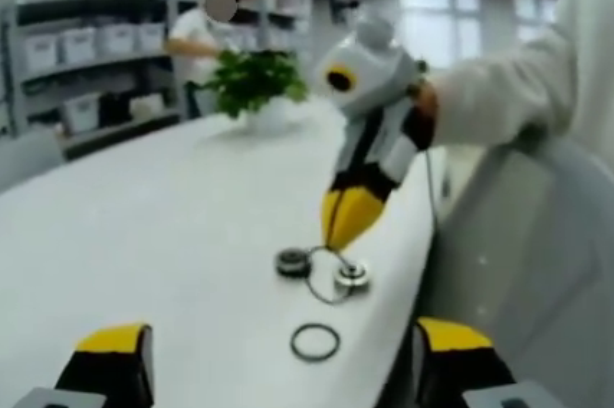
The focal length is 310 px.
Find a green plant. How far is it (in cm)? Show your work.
Position in the image: (246, 79)
Opposite edges: (211, 89), (295, 68)
Size in the image = sqrt((295 - 211)^2 + (89 - 68)^2) = 87 px
Actual size: about 29.2 cm
Distance from the camera = focal length * actual size / size in the image = 310 * 29.2 / 87 = 104.0 cm
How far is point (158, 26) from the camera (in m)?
2.23
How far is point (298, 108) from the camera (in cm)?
158.5
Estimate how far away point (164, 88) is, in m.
3.02
